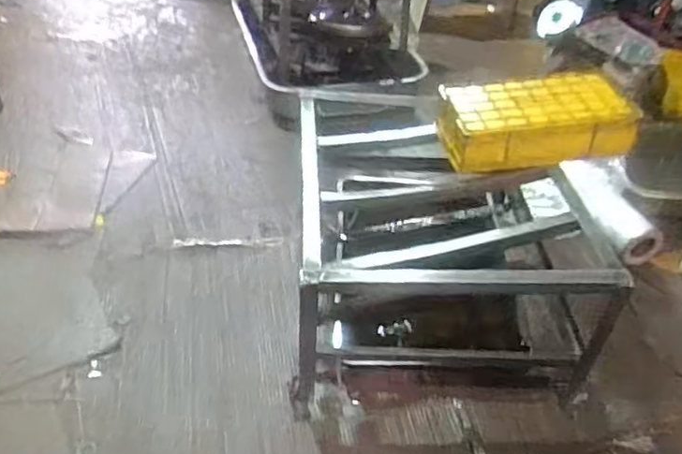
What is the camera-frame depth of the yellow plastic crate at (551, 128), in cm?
123.0
